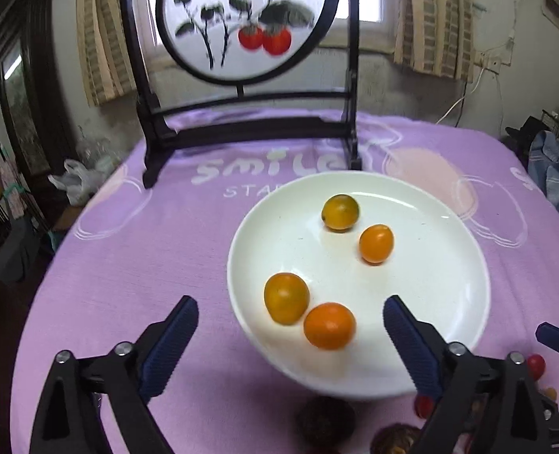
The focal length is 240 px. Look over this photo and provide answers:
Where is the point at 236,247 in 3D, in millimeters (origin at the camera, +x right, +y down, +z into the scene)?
(-40, 19, 222)

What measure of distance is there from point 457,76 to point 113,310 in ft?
3.634

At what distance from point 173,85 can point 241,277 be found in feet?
3.338

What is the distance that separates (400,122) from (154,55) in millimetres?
982

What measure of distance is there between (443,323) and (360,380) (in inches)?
3.83

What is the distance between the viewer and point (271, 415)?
0.145m

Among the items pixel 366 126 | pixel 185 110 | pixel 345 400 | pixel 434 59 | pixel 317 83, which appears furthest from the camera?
pixel 317 83

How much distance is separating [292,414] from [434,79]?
3.775ft

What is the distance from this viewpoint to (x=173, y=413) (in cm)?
14.3

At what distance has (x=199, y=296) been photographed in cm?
22.3

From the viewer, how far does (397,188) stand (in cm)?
27.4

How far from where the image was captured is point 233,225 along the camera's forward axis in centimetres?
28.1

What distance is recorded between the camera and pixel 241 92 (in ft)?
1.076

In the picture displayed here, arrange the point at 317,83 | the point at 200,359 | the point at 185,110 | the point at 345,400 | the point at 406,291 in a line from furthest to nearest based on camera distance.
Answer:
the point at 317,83, the point at 185,110, the point at 406,291, the point at 200,359, the point at 345,400

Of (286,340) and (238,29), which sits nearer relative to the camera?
(286,340)

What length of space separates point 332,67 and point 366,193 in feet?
2.548

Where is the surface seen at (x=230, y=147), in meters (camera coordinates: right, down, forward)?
(-0.087, -0.142, 0.411)

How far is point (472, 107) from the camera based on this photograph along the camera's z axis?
749 millimetres

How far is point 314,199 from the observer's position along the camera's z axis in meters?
0.284

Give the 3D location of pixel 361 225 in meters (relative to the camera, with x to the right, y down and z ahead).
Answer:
(0.092, -0.002, 0.263)

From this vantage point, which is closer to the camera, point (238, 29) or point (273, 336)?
point (273, 336)

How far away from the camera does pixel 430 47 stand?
49.8cm

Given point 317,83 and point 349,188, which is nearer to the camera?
point 349,188
